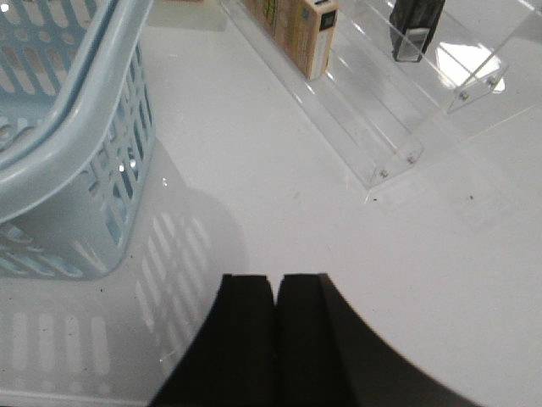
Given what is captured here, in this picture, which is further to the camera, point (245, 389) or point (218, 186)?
point (218, 186)

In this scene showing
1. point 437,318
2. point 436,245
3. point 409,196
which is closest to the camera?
point 437,318

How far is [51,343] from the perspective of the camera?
1.001 ft

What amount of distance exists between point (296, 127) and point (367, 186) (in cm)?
9.2

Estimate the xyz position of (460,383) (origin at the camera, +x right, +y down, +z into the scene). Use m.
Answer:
(0.136, 0.135, 0.299)

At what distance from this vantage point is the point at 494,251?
35.4 centimetres

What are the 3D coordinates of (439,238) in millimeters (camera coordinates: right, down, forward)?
(147, 38, 359)

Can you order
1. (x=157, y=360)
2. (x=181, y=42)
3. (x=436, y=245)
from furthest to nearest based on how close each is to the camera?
(x=181, y=42)
(x=436, y=245)
(x=157, y=360)

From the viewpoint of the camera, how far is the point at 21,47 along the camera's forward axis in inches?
13.80

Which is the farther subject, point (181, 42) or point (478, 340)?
point (181, 42)

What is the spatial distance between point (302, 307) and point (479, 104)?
16.59 inches

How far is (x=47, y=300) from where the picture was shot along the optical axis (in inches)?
12.63

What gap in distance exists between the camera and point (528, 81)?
1.518 feet

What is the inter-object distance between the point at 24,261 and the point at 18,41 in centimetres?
18.7

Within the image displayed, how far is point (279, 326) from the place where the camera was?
0.10m

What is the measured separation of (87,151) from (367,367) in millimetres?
154

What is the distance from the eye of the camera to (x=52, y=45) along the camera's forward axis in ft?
1.14

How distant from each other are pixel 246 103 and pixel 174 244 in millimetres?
169

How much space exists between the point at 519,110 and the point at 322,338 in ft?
1.47

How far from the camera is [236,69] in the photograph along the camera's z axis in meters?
0.46

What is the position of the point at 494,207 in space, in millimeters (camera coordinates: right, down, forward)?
(203, 12, 377)

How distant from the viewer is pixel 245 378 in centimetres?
7.3

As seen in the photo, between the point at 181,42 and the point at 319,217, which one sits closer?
the point at 319,217
